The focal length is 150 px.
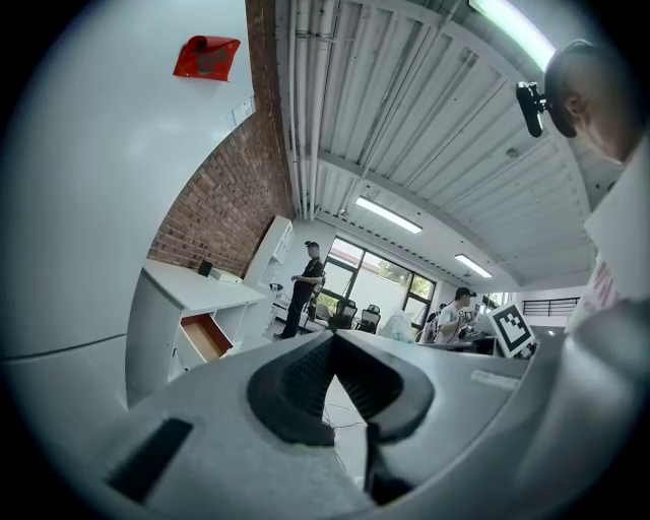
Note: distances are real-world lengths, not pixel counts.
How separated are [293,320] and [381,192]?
2.556 meters

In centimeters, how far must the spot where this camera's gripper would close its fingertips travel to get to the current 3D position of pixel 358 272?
408.4

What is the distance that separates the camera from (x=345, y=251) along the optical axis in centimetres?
416.3

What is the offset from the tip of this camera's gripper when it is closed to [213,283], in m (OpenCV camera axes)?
(-0.976, 0.196, 0.994)

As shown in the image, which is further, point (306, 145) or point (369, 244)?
point (369, 244)

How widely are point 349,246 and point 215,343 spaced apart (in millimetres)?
3746

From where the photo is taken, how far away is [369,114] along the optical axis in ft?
4.363

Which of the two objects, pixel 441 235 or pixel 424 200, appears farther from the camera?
pixel 441 235

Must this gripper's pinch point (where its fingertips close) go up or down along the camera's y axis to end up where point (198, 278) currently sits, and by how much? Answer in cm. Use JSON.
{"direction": "down", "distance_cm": 14.3}

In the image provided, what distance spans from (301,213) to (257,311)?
7.973 ft

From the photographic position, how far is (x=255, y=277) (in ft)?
7.375

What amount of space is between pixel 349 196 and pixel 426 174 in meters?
1.342

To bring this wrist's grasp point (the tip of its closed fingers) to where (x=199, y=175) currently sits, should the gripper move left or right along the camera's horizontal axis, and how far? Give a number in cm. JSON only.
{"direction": "left", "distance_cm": 94.9}

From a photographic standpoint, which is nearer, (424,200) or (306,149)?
(306,149)

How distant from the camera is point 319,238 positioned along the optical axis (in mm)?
3820

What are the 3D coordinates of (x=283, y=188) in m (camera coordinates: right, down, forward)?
(-0.763, -1.109, 2.420)

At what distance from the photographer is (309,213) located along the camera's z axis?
11.738ft

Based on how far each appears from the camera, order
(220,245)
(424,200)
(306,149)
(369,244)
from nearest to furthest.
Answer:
(220,245), (306,149), (424,200), (369,244)

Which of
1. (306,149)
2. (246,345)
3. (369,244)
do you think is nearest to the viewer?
(246,345)

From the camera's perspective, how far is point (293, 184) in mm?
2626

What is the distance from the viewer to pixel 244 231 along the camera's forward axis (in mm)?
1843

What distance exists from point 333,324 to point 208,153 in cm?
346.5

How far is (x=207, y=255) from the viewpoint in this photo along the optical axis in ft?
4.295

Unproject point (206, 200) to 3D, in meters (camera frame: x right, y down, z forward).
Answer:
(-1.006, -0.441, 1.031)

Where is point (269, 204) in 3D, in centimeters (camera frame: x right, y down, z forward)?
(-91.5, -76.3, 222.0)

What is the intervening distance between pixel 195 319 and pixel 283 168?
216.5 centimetres

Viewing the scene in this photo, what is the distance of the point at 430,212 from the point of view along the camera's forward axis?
81.40 inches
